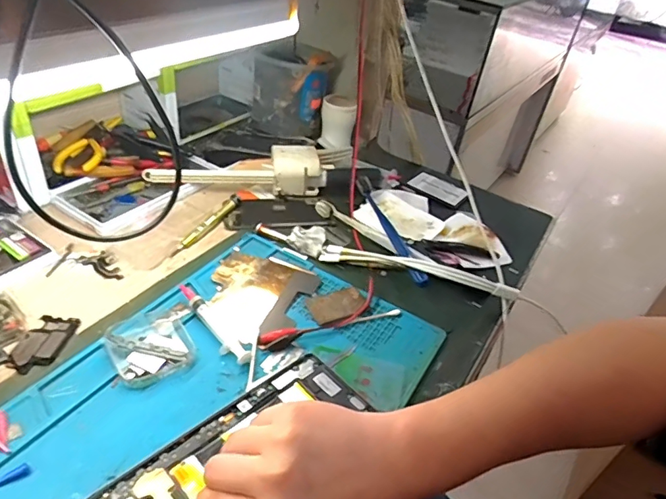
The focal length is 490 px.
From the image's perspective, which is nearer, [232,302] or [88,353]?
[88,353]

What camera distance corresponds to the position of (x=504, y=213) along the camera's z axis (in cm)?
75.5

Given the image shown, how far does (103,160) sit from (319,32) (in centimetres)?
39.1

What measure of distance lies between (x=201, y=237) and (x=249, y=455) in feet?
1.068

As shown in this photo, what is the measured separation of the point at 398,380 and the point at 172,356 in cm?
19.7

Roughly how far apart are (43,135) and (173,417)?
1.519ft

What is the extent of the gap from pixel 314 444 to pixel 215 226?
0.361 meters

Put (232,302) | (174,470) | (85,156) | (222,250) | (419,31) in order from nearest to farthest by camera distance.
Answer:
(174,470) → (232,302) → (222,250) → (85,156) → (419,31)

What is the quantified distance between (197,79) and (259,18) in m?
0.439

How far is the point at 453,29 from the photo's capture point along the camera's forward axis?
1.314 m

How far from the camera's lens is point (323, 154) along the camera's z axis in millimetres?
723

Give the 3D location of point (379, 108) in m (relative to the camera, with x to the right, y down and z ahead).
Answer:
(0.069, -0.210, 0.740)

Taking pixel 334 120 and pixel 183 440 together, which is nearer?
pixel 183 440

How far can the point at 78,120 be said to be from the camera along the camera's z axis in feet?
2.205

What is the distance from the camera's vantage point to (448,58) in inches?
54.49

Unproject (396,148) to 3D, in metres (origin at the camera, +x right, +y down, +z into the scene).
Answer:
(0.101, -0.161, 0.788)

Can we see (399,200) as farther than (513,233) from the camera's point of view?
No

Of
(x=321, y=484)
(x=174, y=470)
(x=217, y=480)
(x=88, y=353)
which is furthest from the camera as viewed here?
(x=88, y=353)

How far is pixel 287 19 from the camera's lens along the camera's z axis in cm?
49.5

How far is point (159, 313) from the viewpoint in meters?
0.458

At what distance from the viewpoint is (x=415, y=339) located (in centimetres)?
48.1

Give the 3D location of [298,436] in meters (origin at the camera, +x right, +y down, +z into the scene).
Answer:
(-0.019, 0.106, 0.279)

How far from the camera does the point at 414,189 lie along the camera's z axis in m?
0.710
